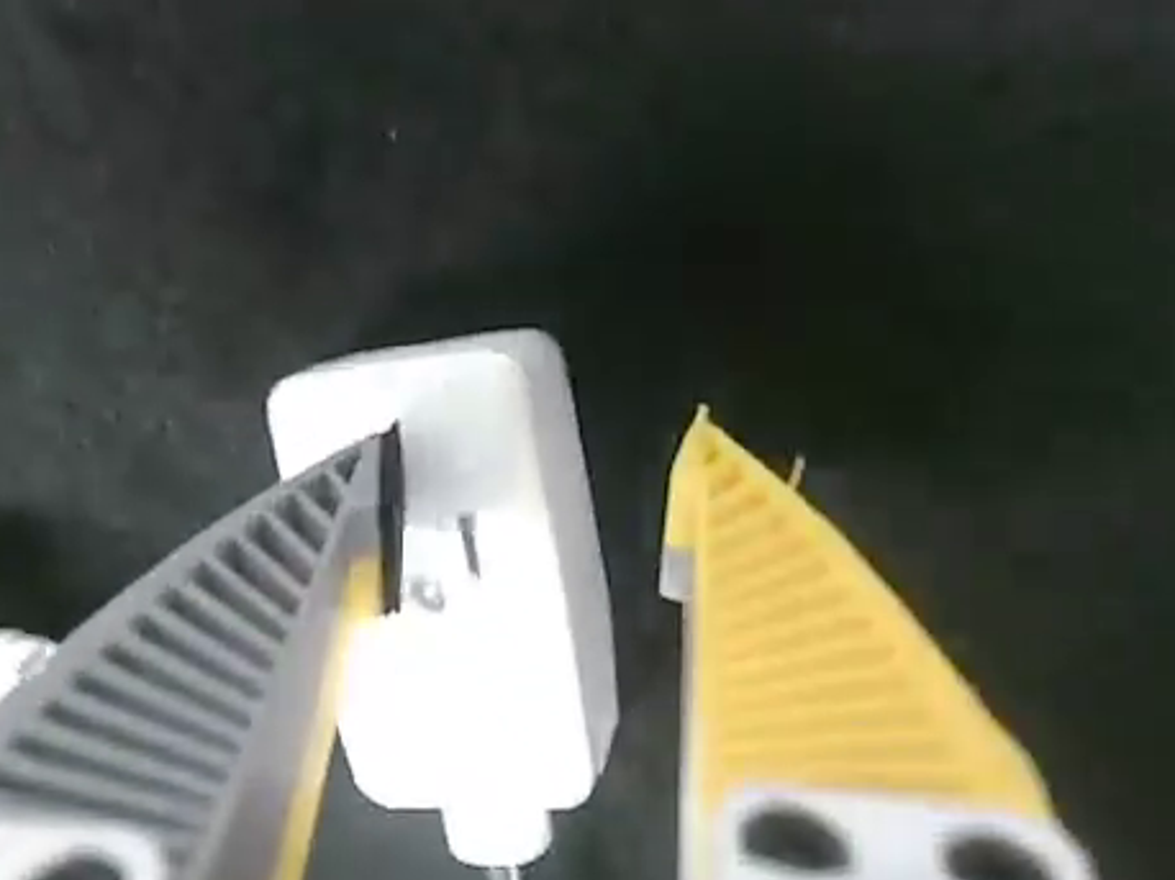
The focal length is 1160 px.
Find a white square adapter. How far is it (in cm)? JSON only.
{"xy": [481, 709], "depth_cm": 13.8}
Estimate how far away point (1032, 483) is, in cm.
12.6
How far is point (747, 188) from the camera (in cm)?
12.8
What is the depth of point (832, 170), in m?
0.125
